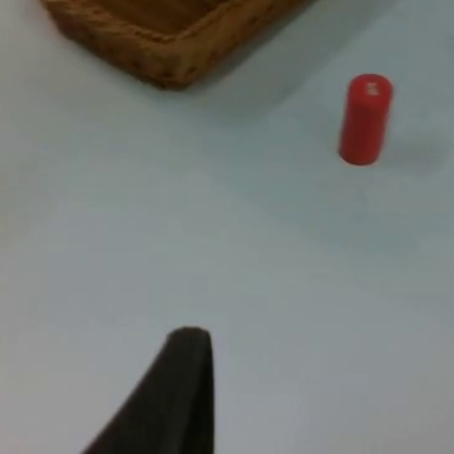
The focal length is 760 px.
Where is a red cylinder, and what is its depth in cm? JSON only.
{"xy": [369, 95], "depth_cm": 47.9}
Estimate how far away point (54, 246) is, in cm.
47.4
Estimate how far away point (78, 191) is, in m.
0.503
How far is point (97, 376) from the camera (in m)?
0.418
